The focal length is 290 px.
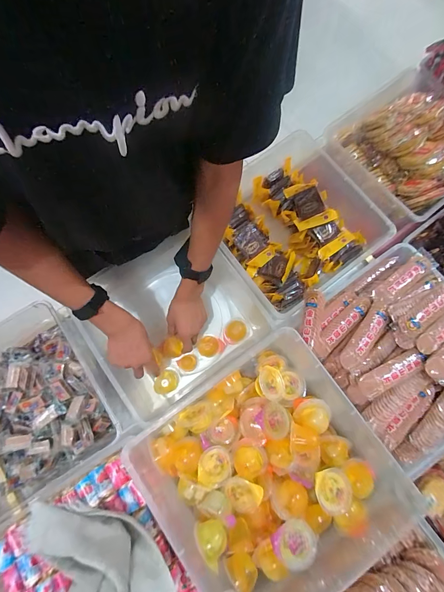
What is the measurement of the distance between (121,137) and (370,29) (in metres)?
2.262

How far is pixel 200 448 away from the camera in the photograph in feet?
1.506

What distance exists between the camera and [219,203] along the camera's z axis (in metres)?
0.422

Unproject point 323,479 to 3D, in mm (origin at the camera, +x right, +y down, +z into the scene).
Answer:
(146, 264, 412)

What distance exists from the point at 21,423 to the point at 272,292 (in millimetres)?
539

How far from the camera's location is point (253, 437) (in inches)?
17.95

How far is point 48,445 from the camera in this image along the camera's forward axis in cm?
54.6

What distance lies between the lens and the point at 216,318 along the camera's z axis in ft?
2.166

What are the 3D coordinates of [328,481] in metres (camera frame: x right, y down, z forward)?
(0.154, 0.267, 0.413)

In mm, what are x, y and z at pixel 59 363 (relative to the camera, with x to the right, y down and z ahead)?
(-307, 128, 543)

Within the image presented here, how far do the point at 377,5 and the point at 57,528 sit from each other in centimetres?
258.7

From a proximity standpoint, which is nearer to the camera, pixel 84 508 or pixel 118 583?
pixel 118 583

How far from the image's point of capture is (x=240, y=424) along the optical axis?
1.544ft

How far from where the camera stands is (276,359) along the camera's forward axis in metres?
0.500

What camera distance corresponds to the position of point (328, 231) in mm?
617

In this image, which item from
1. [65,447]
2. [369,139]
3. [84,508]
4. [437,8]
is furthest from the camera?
[437,8]

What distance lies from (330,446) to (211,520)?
0.693ft

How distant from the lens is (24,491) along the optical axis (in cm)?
56.2

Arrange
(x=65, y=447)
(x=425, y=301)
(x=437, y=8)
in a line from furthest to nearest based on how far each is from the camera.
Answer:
(x=437, y=8) → (x=65, y=447) → (x=425, y=301)

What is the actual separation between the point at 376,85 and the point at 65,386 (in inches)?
89.03

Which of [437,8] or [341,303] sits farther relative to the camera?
[437,8]

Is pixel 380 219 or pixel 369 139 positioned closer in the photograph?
pixel 380 219

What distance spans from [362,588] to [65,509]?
0.421 m
